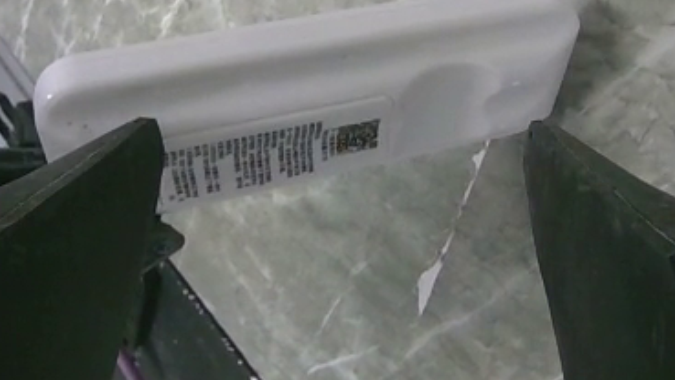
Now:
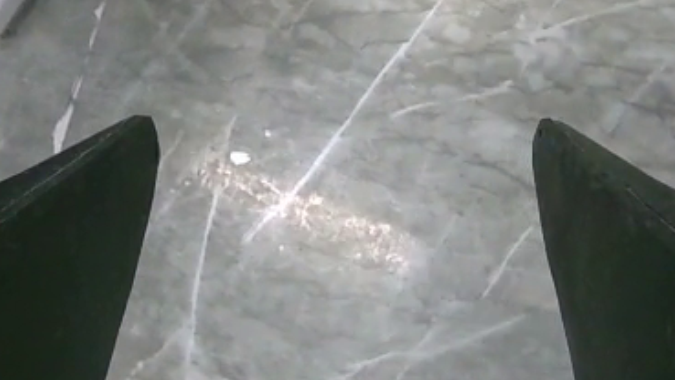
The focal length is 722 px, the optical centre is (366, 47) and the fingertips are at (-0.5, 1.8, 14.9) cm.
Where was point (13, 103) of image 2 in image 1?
[375, 227]
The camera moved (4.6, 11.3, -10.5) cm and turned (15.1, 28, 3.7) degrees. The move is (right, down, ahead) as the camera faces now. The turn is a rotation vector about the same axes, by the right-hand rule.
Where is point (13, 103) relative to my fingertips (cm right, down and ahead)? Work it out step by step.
Match in image 1: (375, 227)
Lens distortion: small
Without the rotation = (375, 227) rotated by (-15.1, -28, -3.7) degrees = (-8, 505)
Shift in y = 505 - 103 = 402 px
Pixels from centre = 505 - 47 = 458 px
Depth = (focal length * move down - pixels from centre * move ahead) / shift = (722 * 11.3 - 458 * (-10.5)) / 402 = (8158.6 - (-4809)) / 402 = 12967.6 / 402 = 32.3 cm
Right of the camera = (x - centre x) * depth / focal length = (13 - 366) * 32.3 / 722 = -15.8 cm
Down from the camera = (y - centre y) * depth / focal length = (103 - 47) * 32.3 / 722 = 2.5 cm
From the fingertips = (right, down, depth) - fingertips = (-15.8, 2.5, 32.3) - (-0.5, 1.8, 14.9) = (-15.3, 0.7, 17.4) cm
Between the fingers? no
